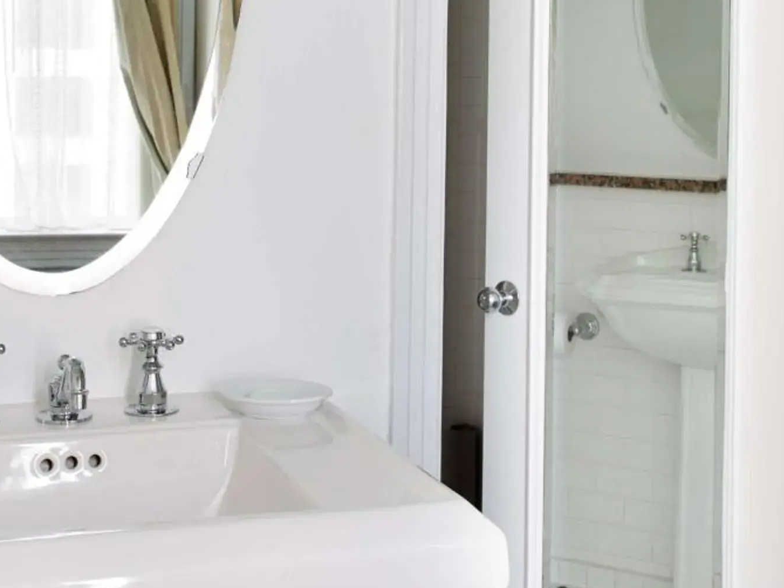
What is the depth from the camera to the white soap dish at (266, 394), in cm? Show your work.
Edges: (216, 393), (331, 393)
True size across the line of sight ≈ 14.9 cm
Apparent size = 331 - 216 = 115 px
Focal length ≈ 1350 px
Distance from the camera = focal length × true size / apparent size = 1350 × 14.9 / 115 = 174.9 cm
